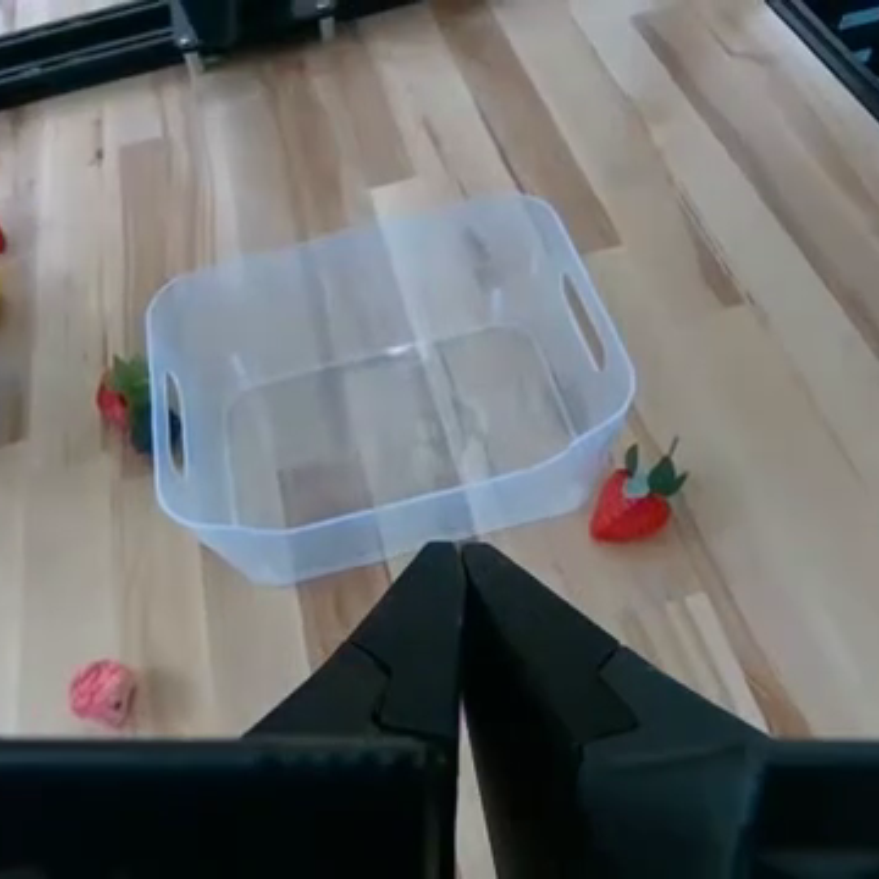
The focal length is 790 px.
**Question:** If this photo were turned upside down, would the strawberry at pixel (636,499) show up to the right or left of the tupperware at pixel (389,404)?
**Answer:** Left.

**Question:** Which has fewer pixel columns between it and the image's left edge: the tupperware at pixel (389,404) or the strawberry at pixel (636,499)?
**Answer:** The tupperware.

